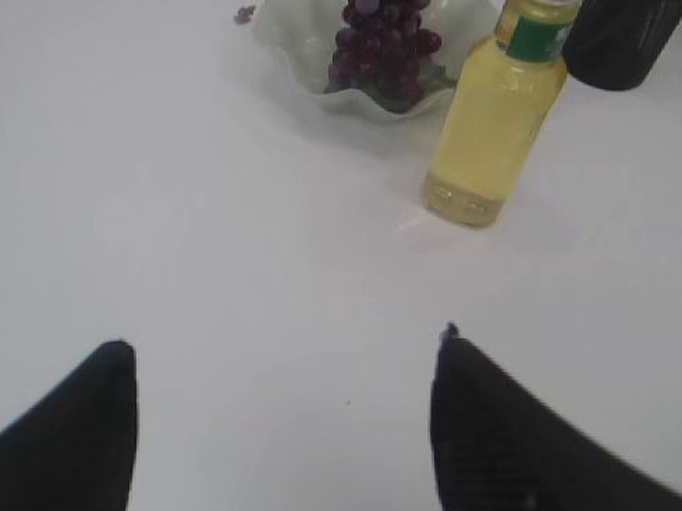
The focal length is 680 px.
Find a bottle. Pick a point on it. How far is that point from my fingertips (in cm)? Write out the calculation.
Where the fingertips would meet: pixel (285, 388), depth ≈ 12.0 cm
Bottle: pixel (496, 119), depth ≈ 43.3 cm
Ahead = object depth - fingertip depth = 43.3 - 12.0 = 31.3 cm
Right of the fingertips ≈ 13.9 cm
Down from the fingertips ≈ -8.8 cm
Straight-line distance = √(ahead² + right² + down²) = √(31.3² + 13.9² + (-8.8)²) = 35.4 cm
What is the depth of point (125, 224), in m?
0.490
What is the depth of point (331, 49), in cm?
61.3
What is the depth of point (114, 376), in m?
0.102
